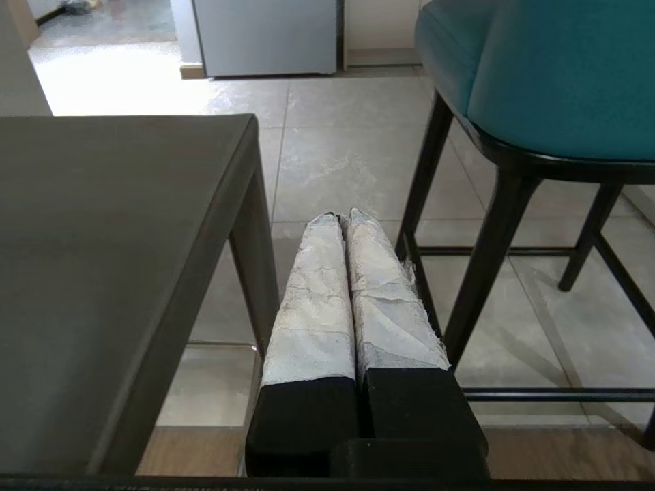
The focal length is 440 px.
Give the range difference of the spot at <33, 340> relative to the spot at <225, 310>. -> Roughly -79.1 cm
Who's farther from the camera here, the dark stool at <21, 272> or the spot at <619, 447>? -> The spot at <619, 447>
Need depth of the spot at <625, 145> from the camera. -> Roughly 39.8 cm
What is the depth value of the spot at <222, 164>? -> Roughly 35.4 cm
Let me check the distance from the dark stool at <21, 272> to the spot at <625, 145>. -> Roughly 47.7 cm
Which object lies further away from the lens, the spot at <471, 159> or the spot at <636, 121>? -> The spot at <471, 159>
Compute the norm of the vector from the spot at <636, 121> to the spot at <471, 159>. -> Roughly 118.2 cm
